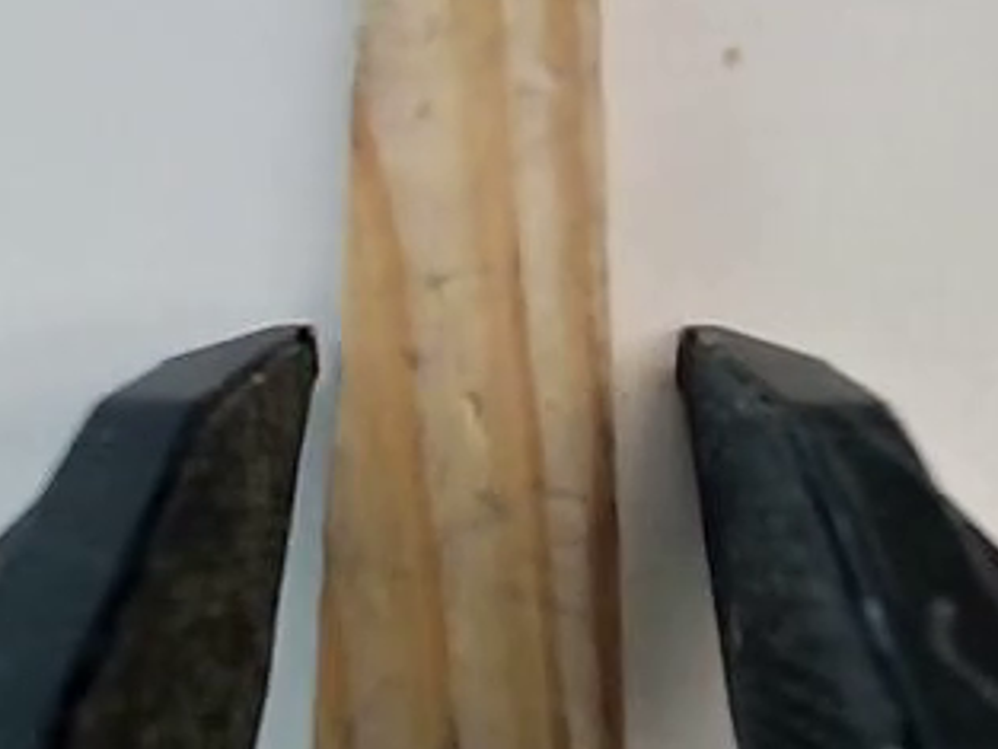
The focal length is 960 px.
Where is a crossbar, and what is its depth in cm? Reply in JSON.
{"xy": [479, 65], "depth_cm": 10.1}
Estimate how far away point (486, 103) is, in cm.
10.0
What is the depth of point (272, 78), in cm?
10.7
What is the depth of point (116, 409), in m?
0.072
